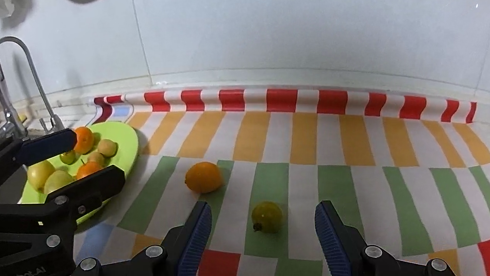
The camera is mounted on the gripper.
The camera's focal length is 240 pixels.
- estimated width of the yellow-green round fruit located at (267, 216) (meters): 0.027
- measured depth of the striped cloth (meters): 0.245
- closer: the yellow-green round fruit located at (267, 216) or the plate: yellow-green round fruit
